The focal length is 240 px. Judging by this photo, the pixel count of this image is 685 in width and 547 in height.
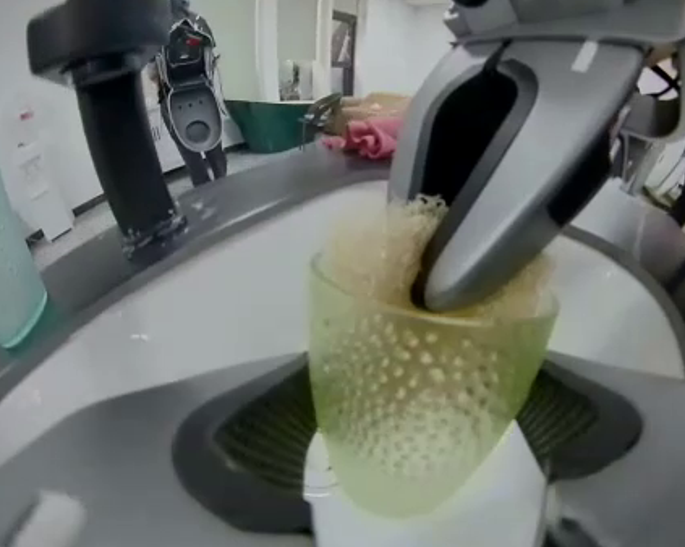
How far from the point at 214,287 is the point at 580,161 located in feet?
0.64

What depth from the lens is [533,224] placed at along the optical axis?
2.40 inches

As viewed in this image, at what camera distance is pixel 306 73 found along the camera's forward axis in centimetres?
313.1

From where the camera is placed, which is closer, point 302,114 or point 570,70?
point 570,70

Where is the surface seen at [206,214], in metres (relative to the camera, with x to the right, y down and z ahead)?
(-0.110, -0.044, 0.189)

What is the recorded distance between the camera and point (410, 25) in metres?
3.21

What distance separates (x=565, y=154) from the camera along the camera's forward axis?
4.7 centimetres

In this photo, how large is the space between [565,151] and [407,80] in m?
5.42

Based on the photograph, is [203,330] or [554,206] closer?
[554,206]

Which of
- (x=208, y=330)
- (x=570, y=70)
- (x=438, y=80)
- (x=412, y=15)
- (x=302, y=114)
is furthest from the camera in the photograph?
(x=412, y=15)

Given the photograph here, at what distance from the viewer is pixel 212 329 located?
0.454 feet

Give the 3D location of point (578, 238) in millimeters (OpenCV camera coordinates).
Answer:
(198, -24, 144)

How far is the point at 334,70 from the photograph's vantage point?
337.3cm

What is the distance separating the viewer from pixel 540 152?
0.176 ft

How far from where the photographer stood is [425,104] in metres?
0.09

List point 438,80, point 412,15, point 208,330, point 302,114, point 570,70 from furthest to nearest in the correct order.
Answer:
point 412,15 > point 302,114 > point 208,330 > point 438,80 > point 570,70

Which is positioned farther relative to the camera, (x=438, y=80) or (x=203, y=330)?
(x=203, y=330)

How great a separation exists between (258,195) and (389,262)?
168 mm

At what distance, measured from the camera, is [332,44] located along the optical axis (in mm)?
3048

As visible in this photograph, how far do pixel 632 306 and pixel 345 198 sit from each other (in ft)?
0.83

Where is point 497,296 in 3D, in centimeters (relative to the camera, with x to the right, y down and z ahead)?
(5.6, 1.0, 7.8)

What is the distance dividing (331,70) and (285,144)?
196.1cm

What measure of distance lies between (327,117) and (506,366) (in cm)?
321.5
